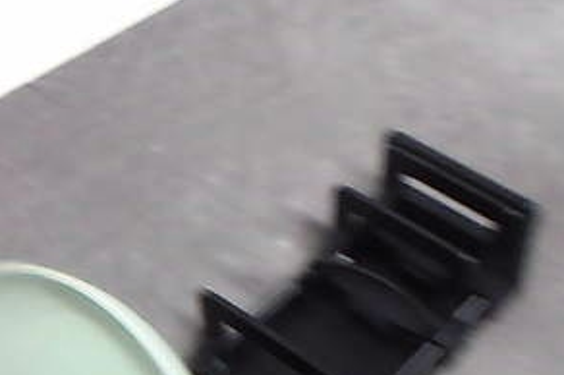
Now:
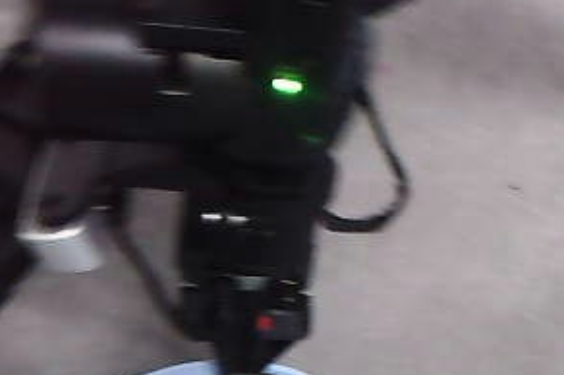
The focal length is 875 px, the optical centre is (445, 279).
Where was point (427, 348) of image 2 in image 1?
out of view
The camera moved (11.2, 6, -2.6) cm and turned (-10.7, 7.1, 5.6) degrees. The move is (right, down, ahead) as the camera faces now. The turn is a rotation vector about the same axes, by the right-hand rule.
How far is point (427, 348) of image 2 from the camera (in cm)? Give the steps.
Same point in image 1: out of view, so can't triangulate
Depth: about 51.4 cm
